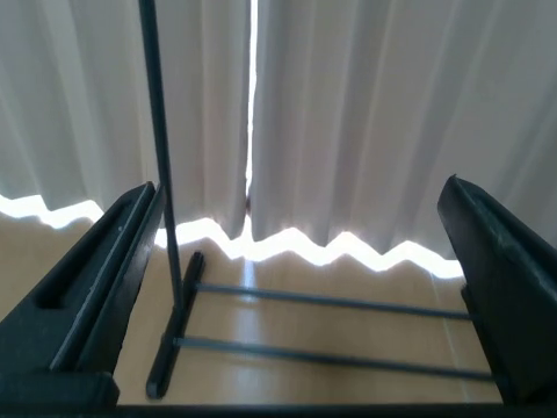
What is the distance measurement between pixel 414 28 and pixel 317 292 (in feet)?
2.058

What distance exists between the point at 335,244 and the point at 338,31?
1.814 ft

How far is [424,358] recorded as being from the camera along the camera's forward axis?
2.776ft

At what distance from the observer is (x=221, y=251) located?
3.514 ft

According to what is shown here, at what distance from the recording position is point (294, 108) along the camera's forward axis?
86.8 centimetres

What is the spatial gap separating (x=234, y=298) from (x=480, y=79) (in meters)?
0.726

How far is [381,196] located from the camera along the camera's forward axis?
3.117 feet

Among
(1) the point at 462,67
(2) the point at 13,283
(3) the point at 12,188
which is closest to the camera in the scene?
(1) the point at 462,67

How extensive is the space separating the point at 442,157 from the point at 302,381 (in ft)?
1.914

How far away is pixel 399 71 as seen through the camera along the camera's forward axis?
0.776m

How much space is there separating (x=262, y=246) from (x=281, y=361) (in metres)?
0.346

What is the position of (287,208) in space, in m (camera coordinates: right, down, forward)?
(0.021, -0.004, 1.041)

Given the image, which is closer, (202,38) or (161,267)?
(202,38)

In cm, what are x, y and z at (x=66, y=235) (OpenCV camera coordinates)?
(-61.0, 7.4, 108.1)

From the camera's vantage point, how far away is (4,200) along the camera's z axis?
1159mm

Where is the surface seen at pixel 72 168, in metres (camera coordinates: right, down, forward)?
(-0.592, -0.116, 1.080)

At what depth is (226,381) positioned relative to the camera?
2.578 feet

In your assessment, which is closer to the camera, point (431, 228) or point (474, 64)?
point (474, 64)

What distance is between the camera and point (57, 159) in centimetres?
104.8

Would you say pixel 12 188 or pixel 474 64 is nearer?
pixel 474 64

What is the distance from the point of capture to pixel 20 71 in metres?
0.893

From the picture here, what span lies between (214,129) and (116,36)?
0.289 metres

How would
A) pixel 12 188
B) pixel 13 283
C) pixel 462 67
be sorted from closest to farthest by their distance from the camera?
pixel 462 67 → pixel 13 283 → pixel 12 188
